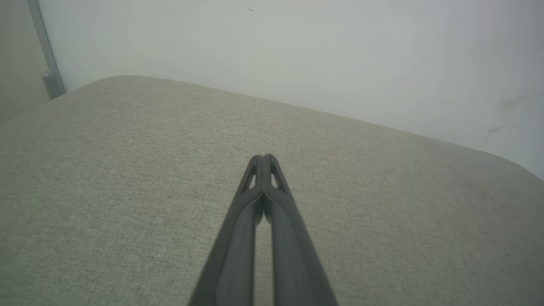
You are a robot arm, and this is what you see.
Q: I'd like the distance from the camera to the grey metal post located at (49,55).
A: 0.633 m
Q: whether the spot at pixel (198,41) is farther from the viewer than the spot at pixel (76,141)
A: yes
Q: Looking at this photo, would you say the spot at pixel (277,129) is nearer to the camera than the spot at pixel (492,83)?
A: yes
